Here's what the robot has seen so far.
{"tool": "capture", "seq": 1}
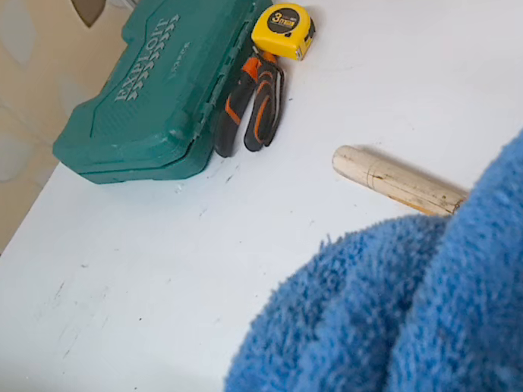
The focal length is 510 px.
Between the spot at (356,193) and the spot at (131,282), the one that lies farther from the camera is the spot at (131,282).
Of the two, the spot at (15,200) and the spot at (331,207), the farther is the spot at (15,200).
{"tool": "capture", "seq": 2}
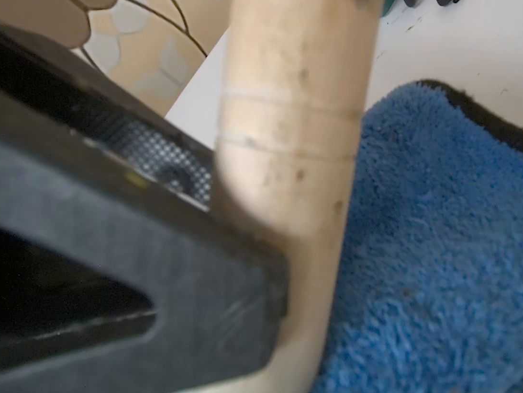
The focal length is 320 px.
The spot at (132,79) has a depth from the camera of 58 cm.
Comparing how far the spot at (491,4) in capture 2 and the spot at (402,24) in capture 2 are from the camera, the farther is the spot at (402,24) in capture 2.
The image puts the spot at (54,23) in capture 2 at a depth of 51 cm.
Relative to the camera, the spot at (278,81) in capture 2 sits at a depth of 4 cm.
